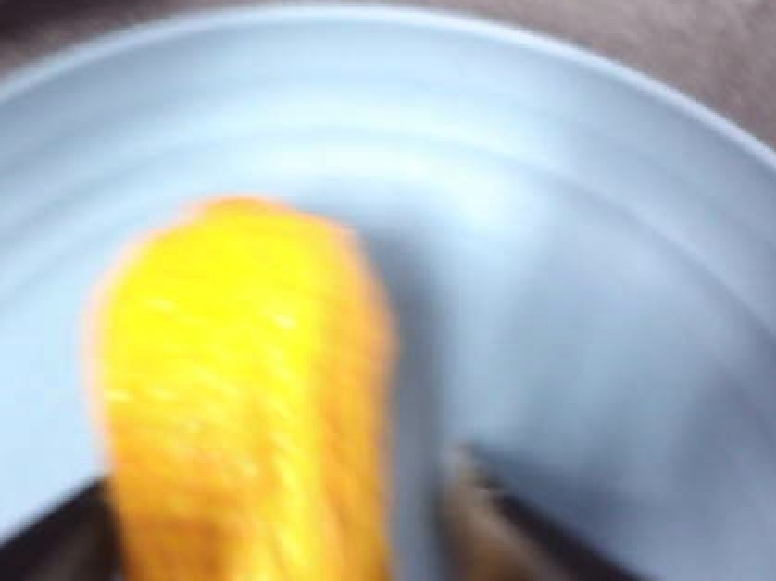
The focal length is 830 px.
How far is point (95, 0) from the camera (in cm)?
16.6
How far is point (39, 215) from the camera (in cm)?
14.4
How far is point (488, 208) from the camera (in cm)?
14.2
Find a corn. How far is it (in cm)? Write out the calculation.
Position in the image: (243, 480)
Edge pixels: (109, 503), (384, 481)
Size in pixels = sqrt((384 - 109)**2 + (503 - 481)**2) = 276 px
True size ~ 3.7 cm
Distance from the camera = focal length * true size / size in pixels = 830 * 3.7 / 276 = 11.1 cm
